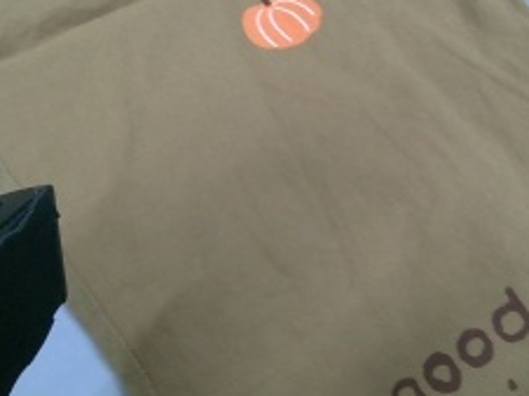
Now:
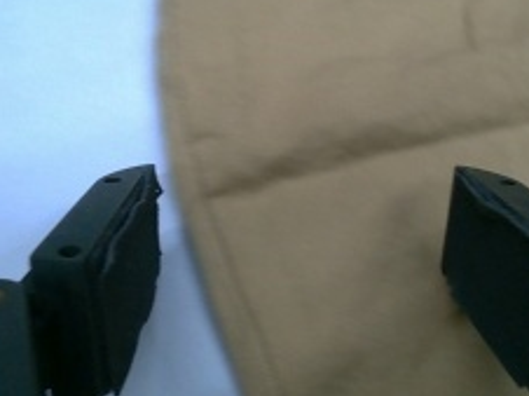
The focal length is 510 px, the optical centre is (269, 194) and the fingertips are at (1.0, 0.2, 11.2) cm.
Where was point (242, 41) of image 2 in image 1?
out of view
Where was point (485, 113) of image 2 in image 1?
out of view
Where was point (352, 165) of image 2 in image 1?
[49, 40]
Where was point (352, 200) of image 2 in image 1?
[55, 59]
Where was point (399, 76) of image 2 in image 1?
out of view
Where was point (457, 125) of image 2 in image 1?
out of view
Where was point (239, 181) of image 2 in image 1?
out of view
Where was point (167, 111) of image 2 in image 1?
out of view
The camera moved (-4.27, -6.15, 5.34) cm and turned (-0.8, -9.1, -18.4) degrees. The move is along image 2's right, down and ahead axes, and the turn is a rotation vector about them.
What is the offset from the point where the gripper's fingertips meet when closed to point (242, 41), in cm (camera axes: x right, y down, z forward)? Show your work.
In image 1: out of view, so can't triangulate
Depth ≈ 13.7 cm
Right of the camera = (x - centre x) × depth / focal length = (242 - 269) × 13.7 / 510 = -0.7 cm
Down from the camera = (y - centre y) × depth / focal length = (41 - 194) × 13.7 / 510 = -4.1 cm
From the fingertips = (right, down, depth) - fingertips = (-0.7, -4.1, 13.7) - (1.0, 0.2, 11.2) = (-1.7, -4.3, 2.5) cm
Between the fingers? no
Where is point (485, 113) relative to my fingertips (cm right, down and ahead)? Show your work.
In image 1: out of view, so can't triangulate
Depth ≈ 11.8 cm
Right of the camera = (x - centre x) × depth / focal length = (485 - 269) × 11.8 / 510 = 5.0 cm
Down from the camera = (y - centre y) × depth / focal length = (113 - 194) × 11.8 / 510 = -1.9 cm
From the fingertips = (right, down, depth) - fingertips = (5.0, -1.9, 11.8) - (1.0, 0.2, 11.2) = (4.0, -2.1, 0.6) cm
Between the fingers? maybe
